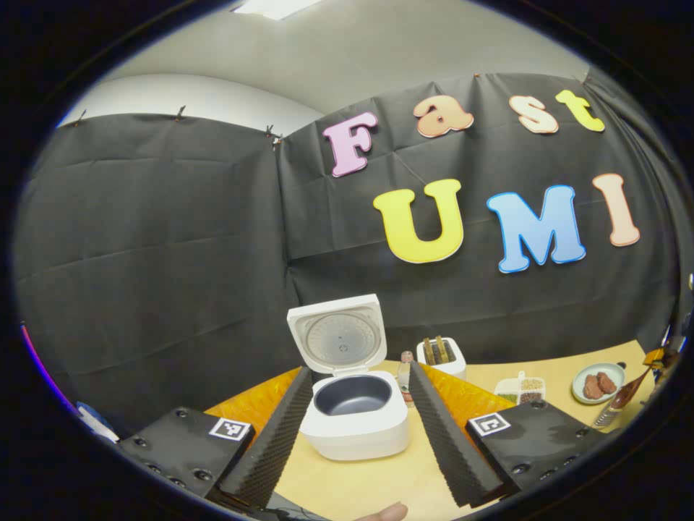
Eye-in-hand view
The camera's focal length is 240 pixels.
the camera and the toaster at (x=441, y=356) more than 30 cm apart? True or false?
True.
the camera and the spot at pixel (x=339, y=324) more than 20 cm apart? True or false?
True.
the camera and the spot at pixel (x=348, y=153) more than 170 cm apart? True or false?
False.
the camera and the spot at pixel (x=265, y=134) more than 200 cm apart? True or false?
False.
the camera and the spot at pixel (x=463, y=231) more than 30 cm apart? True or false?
True.
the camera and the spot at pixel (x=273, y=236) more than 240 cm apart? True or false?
False.
